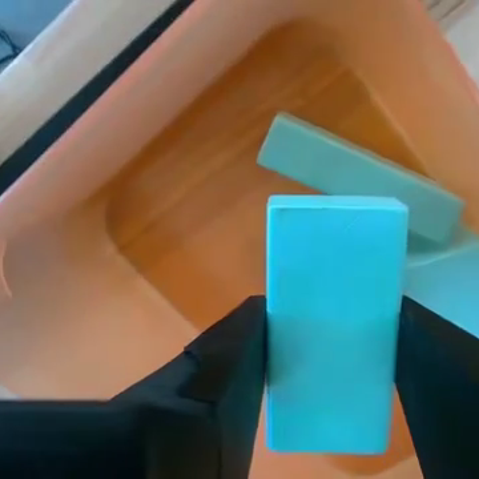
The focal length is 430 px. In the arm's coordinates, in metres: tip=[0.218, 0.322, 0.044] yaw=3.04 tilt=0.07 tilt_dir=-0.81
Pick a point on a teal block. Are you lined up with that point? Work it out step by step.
Teal block: at (335, 321)
Spot straight below the gripper: (332, 318)
Offset right in the picture ≈ 0.000 m
Offset up in the picture ≈ 0.006 m
Picture right, in the arm's axes = (cos(yaw), sin(yaw)) = (cos(3.04), sin(3.04)) = (-0.995, 0.101)
Picture up, in the arm's axes = (-sin(yaw), cos(yaw)) = (-0.101, -0.995)
Move = offset right · picture right + offset up · picture up = 0.000 · (-0.995, 0.101) + 0.006 · (-0.101, -0.995) = (-0.001, -0.006) m
Goal = tip + move = (0.218, 0.322) + (-0.001, -0.006) = (0.217, 0.316) m
Distance to move = √((-0.001)² + (-0.006)²) = 0.006 m
Lined up (within 0.02 m)? 0.006 < 0.02, so yes
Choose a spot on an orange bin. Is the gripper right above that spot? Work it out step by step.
Orange bin: at (37, 238)
Spot straight below the gripper: (332, 318)
Offset right in the picture ≈ -0.089 m
Offset up in the picture ≈ 0.014 m
Picture right, in the arm's axes = (cos(yaw), sin(yaw)) = (cos(3.04), sin(3.04)) = (-0.995, 0.101)
Picture up, in the arm's axes = (-sin(yaw), cos(yaw)) = (-0.101, -0.995)
Move = offset right · picture right + offset up · picture up = -0.089 · (-0.995, 0.101) + 0.014 · (-0.101, -0.995) = (0.087, -0.023) m
Goal = tip + move = (0.218, 0.322) + (0.087, -0.023) = (0.305, 0.299) m
Distance to move = √(0.087² + (-0.023)²) = 0.090 m
Lined up (within 0.02 m)? 0.090 ≥ 0.02, so no
